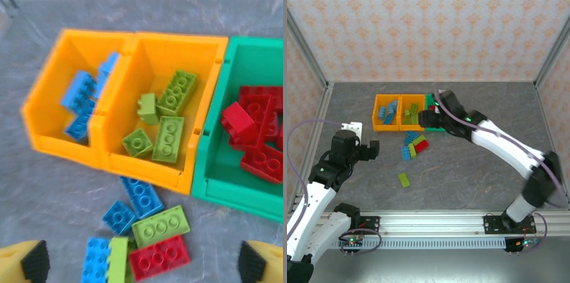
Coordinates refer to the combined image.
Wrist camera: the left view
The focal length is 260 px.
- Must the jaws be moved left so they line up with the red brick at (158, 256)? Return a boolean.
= False
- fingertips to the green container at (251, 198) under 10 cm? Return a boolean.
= False
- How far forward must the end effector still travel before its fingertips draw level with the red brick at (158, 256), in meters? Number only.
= 0.139
